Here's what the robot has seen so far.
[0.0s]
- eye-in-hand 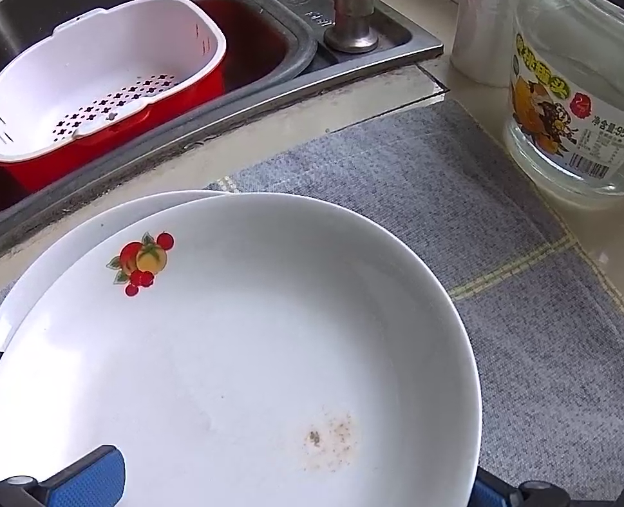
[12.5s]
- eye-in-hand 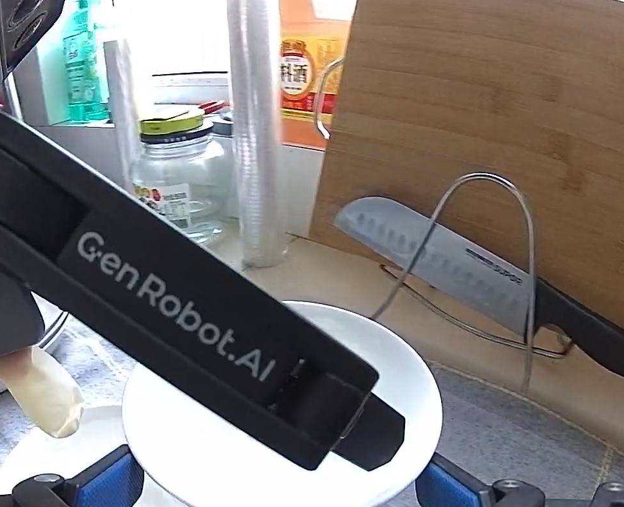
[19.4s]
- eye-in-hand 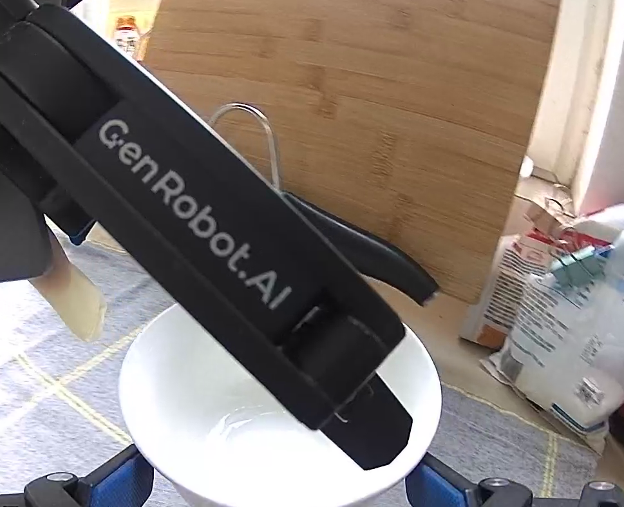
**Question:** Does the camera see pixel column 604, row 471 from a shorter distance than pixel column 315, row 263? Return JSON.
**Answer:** {"estimate": false}

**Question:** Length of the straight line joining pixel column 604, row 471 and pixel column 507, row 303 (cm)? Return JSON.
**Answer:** {"estimate_cm": 14.4}

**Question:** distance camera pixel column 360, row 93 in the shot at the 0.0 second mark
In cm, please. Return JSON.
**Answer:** {"estimate_cm": 30.9}

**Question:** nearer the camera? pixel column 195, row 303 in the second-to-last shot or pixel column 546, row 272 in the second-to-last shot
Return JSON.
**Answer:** {"estimate": "pixel column 195, row 303 in the second-to-last shot"}

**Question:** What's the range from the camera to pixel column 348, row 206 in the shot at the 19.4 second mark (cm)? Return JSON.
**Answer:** {"estimate_cm": 35.2}

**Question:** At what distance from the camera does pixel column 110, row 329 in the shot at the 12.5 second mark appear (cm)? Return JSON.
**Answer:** {"estimate_cm": 6.6}

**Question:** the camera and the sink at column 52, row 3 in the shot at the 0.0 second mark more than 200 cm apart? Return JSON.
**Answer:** {"estimate": false}

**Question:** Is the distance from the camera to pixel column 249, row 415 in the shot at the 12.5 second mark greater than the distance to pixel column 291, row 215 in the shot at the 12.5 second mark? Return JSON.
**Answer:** {"estimate": false}

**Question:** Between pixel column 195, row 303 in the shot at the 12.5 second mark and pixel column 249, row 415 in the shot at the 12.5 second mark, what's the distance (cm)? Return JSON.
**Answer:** {"estimate_cm": 2.0}

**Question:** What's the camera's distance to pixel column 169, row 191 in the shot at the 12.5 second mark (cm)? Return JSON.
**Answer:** {"estimate_cm": 50.1}

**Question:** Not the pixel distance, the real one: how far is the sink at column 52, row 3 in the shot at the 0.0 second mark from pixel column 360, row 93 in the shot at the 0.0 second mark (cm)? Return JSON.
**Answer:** {"estimate_cm": 62.1}

